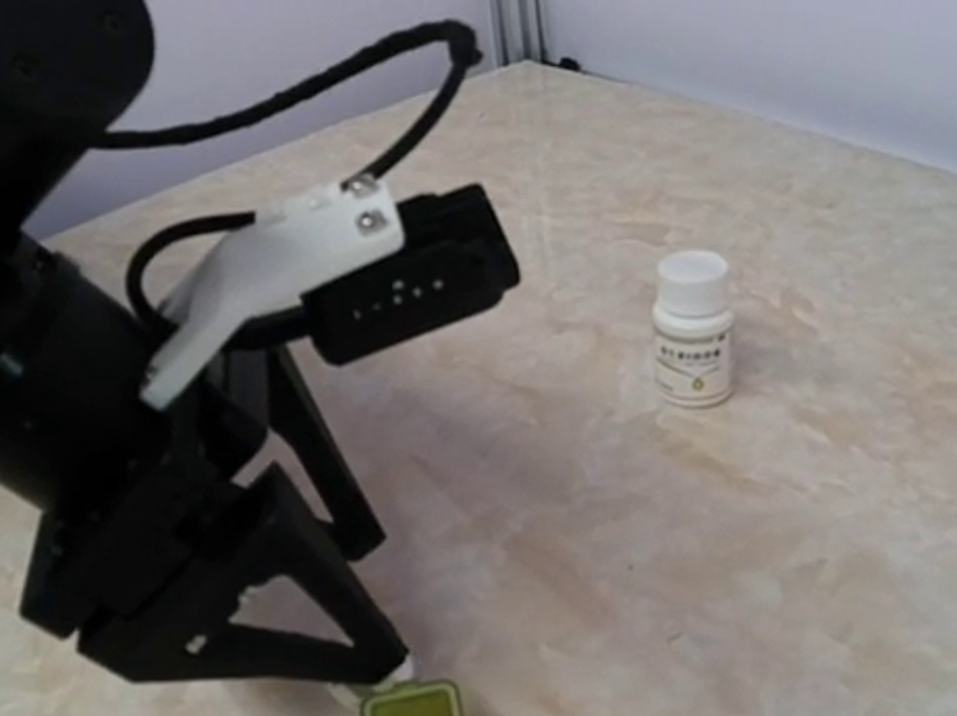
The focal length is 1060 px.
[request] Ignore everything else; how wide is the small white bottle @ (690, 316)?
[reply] To fit around the small white bottle @ (690, 316), the fingers should spread 1.2 inches.
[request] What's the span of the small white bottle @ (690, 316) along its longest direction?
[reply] The true length of the small white bottle @ (690, 316), not its pixel size, is 2.5 inches.
